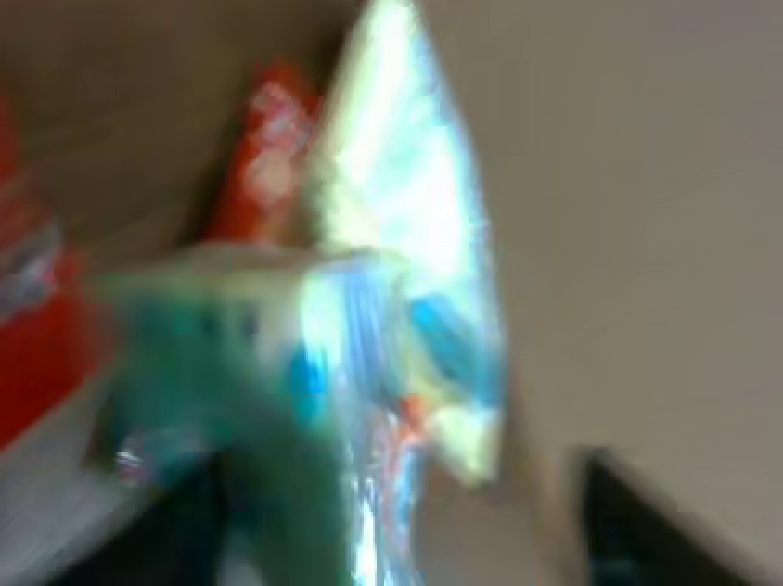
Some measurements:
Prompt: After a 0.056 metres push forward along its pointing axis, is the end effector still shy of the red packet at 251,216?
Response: Yes

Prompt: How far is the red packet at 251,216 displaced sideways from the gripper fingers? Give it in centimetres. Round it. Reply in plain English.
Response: The horizontal offset in the image from the tool tip to the red packet at 251,216 is 5 centimetres to the left.

